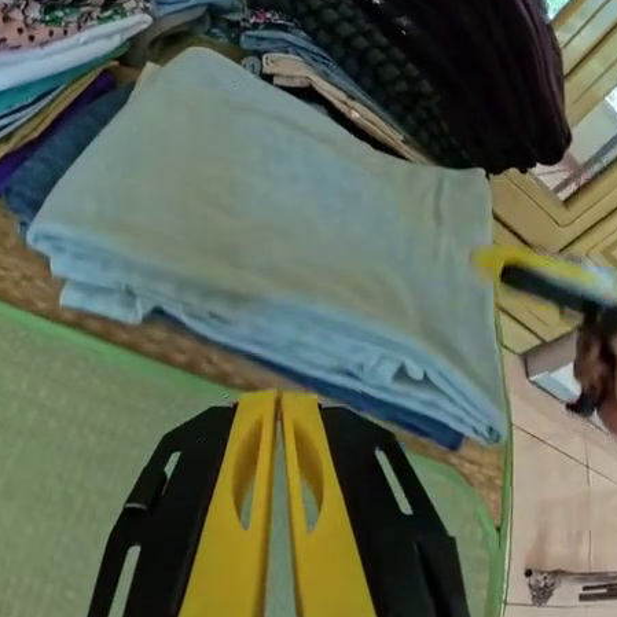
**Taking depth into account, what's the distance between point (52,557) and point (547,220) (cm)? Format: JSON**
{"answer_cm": 164}

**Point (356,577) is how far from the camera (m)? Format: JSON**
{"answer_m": 0.06}

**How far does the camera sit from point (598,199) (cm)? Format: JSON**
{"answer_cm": 116}

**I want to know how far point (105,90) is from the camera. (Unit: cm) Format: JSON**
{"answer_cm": 52}

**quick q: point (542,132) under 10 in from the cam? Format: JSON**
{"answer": false}

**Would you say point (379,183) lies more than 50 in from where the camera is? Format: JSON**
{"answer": false}

